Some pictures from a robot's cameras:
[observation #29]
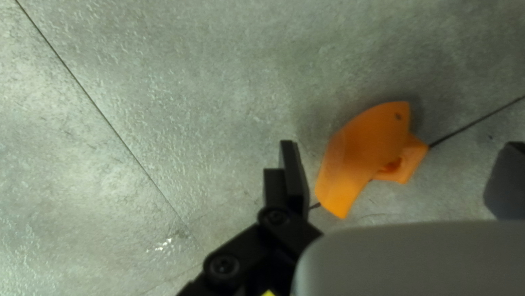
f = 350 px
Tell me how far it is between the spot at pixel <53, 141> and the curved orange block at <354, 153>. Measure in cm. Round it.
15 cm.
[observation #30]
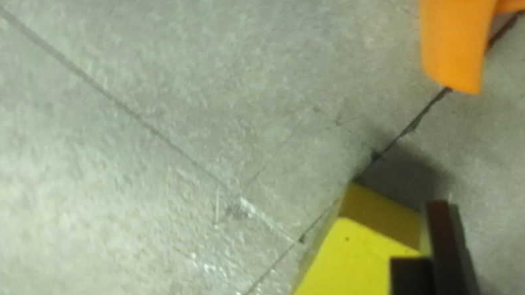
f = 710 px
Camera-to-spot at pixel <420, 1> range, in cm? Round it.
20 cm.
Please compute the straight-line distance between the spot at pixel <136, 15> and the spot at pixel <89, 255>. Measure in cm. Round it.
8 cm.
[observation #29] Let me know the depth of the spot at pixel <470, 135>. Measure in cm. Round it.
18 cm.
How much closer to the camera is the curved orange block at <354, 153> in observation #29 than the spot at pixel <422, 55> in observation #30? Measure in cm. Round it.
6 cm.
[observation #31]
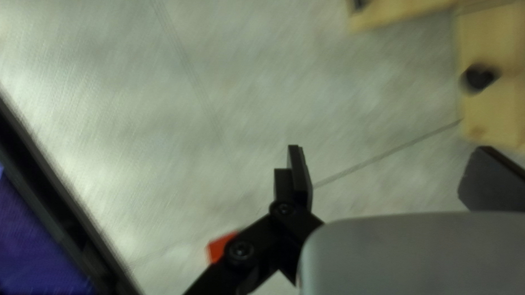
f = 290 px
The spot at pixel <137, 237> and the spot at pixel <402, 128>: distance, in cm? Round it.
35 cm.
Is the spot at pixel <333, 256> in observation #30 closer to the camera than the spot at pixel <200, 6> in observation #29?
Nope.
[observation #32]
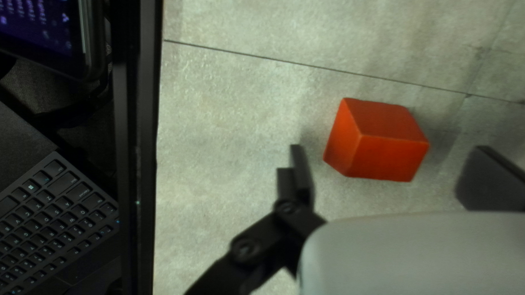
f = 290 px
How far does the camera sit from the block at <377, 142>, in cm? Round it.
14 cm.
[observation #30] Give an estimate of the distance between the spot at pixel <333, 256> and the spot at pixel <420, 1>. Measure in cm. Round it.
8 cm.
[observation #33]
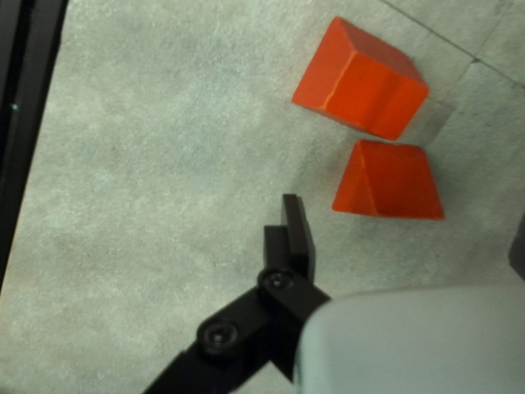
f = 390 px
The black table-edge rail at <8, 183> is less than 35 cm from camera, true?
Yep.
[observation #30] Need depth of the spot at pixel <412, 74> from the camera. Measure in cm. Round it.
22 cm.
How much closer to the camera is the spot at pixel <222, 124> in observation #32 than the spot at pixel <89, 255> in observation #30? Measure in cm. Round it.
8 cm.
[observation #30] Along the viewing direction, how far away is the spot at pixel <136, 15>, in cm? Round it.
22 cm.
